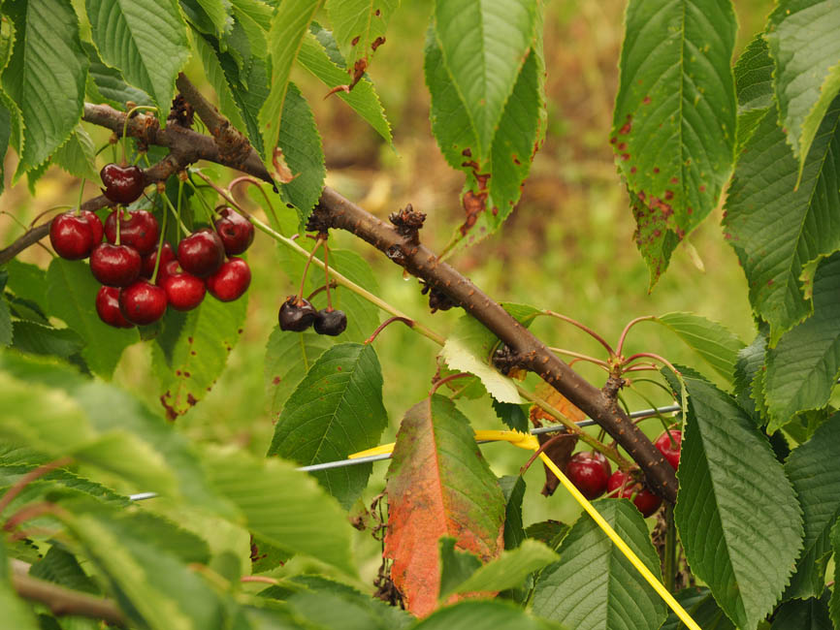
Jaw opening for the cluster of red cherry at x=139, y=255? about 94mm
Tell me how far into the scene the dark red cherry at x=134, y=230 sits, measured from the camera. about 614mm
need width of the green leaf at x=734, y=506 about 48mm
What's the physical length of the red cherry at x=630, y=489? about 26mm
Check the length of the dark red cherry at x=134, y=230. about 25mm
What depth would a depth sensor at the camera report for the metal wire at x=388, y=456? about 553mm
